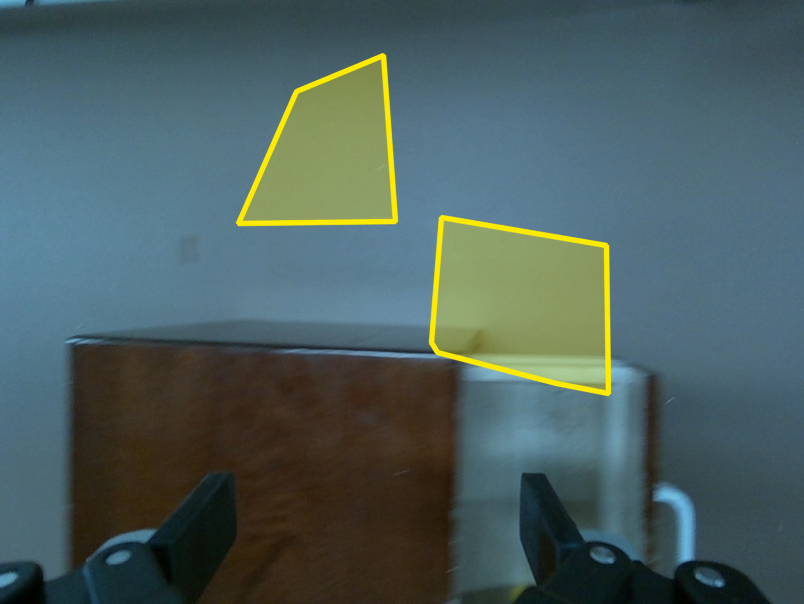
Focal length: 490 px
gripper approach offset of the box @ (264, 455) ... 12.7 cm
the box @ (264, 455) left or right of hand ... Left
